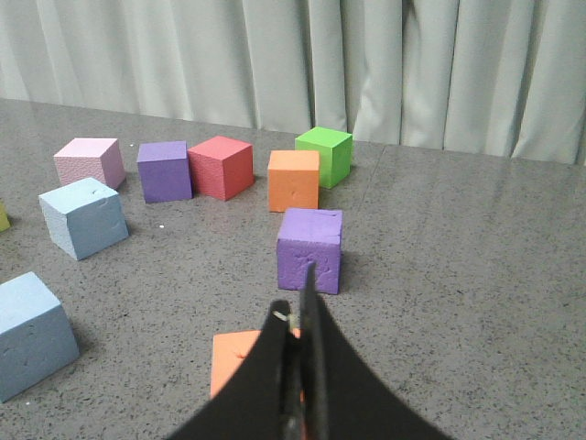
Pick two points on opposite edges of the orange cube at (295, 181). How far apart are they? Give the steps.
Real span ≈ 6.1 cm
Edge pixels: (268, 181), (319, 181)
Span in pixels = 319 - 268 = 51 px
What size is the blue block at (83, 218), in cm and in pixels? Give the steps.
Real span ≈ 8.3 cm
Edge pixels: (49, 231), (120, 204)
Span in pixels = √((120 - 49)² + (231 - 204)²) = 76 px
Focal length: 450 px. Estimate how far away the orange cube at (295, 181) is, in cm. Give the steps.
Distance from the camera = focal length × real span / span in pixels = 450 × 6.1 / 51 = 53.8 cm
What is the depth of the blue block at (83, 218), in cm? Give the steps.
Distance from the camera = focal length × real span / span in pixels = 450 × 8.3 / 76 = 49.1 cm
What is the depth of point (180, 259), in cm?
48.5
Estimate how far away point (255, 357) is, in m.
0.085
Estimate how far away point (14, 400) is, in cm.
33.8
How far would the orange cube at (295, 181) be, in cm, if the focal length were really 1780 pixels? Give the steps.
Distance from the camera = focal length × real span / span in pixels = 1780 × 6.1 / 51 = 212.9 cm
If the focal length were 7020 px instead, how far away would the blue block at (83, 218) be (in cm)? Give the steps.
Distance from the camera = focal length × real span / span in pixels = 7020 × 8.3 / 76 = 766.7 cm
